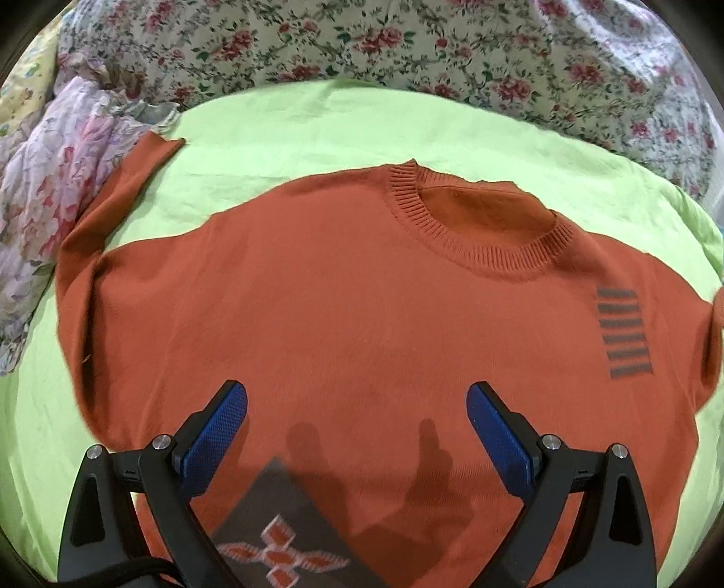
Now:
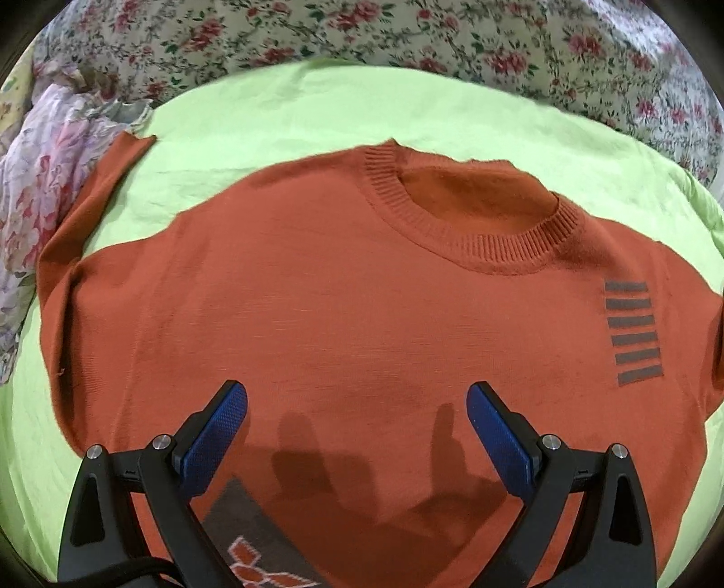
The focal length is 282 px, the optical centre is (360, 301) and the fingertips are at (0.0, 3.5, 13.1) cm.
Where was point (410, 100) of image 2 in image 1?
[426, 122]
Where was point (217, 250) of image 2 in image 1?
[256, 250]
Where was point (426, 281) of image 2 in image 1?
[443, 284]
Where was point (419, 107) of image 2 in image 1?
[434, 129]
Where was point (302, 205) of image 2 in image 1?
[335, 214]
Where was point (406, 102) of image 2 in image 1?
[422, 125]
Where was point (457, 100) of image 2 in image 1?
[467, 124]
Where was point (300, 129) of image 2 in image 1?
[327, 144]
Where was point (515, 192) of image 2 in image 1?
[518, 210]
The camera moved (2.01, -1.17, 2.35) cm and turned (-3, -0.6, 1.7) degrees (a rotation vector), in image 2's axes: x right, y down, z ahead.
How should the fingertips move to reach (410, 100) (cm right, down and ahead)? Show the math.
Match in image 1: (426, 122)
Lens distortion: too large to triangulate
Depth ≈ 21.9 cm
Right of the camera ≈ 4.9 cm
Down from the camera ≈ -19.5 cm
From the fingertips = (right, down, depth) - fingertips = (4.9, -19.5, 21.9) - (0.0, 3.5, 13.1) = (4.9, -23.0, 8.8) cm
Would closing now pinch that exact spot? no
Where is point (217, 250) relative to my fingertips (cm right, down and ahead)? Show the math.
Match in image 1: (256, 250)
Lens distortion: too large to triangulate
Depth ≈ 17.1 cm
Right of the camera ≈ -9.6 cm
Down from the camera ≈ -3.4 cm
From the fingertips = (right, down, depth) - fingertips = (-9.6, -3.4, 17.1) - (0.0, 3.5, 13.1) = (-9.6, -6.9, 4.0) cm
Would closing now pinch that exact spot? no
